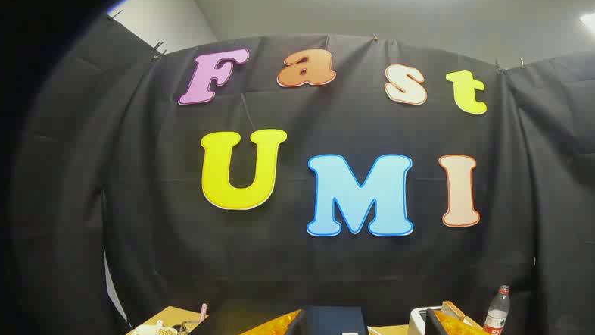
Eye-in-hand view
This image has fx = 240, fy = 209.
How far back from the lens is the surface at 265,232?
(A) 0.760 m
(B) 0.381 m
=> A
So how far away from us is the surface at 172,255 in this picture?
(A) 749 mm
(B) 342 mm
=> A
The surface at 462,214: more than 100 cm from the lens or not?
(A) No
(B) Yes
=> A
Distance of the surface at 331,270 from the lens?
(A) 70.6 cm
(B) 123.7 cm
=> A
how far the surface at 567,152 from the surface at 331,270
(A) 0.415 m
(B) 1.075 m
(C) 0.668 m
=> B
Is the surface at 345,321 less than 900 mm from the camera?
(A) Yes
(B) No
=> A
